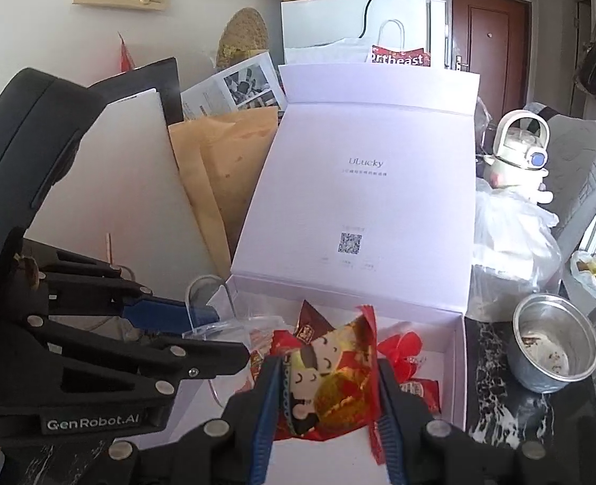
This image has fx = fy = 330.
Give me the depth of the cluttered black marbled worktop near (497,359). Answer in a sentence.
It's 26.3 cm away.

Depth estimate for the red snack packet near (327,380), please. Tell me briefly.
About 9.8 cm.

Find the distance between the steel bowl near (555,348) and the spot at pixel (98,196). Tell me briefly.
Just about 49.7 cm.

